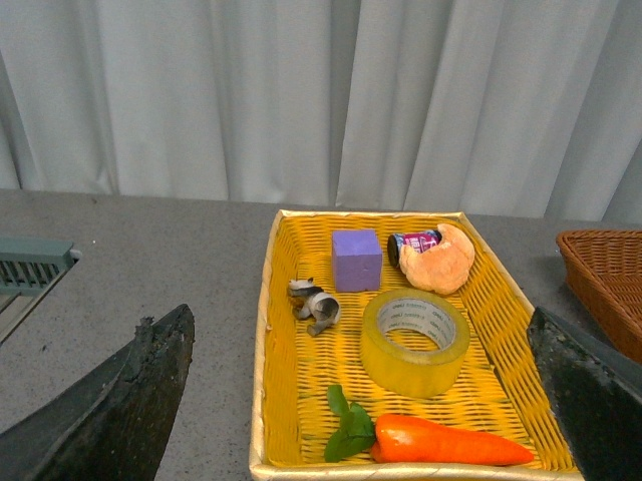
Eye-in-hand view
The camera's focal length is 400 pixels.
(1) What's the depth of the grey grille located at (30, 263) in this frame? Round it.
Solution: Roughly 59 centimeters.
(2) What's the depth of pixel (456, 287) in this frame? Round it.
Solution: Roughly 51 centimeters.
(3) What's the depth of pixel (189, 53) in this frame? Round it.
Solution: Roughly 60 centimeters.
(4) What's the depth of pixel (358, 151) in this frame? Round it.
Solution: Roughly 66 centimeters.
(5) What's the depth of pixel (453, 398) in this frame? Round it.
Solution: Roughly 40 centimeters.
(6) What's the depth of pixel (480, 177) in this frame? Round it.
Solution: Roughly 71 centimeters.
